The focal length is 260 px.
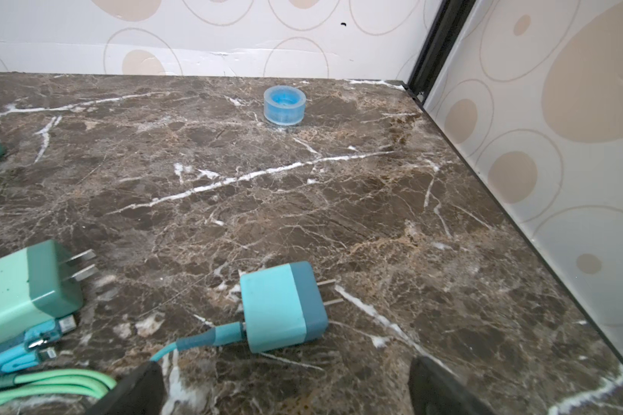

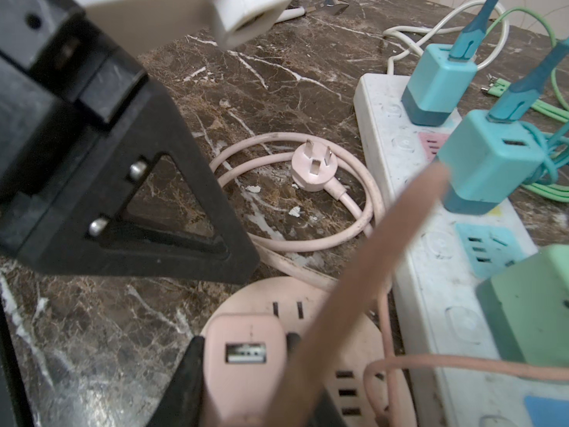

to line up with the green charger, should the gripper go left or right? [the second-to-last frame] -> left
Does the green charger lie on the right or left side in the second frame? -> right
